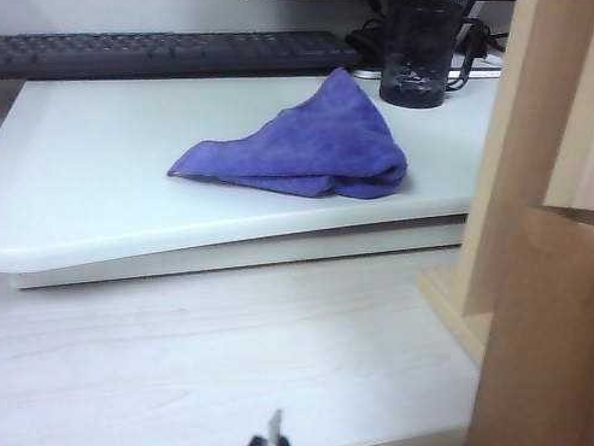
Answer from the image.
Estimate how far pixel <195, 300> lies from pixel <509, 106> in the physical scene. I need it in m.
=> 0.232 m
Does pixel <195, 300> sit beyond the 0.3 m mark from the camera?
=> yes
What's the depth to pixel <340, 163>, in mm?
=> 381 mm from the camera.
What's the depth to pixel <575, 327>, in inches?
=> Somewhere near 6.9 in.
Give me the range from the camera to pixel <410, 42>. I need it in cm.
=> About 55.4 cm from the camera.
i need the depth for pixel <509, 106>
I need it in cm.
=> Close to 29.0 cm.
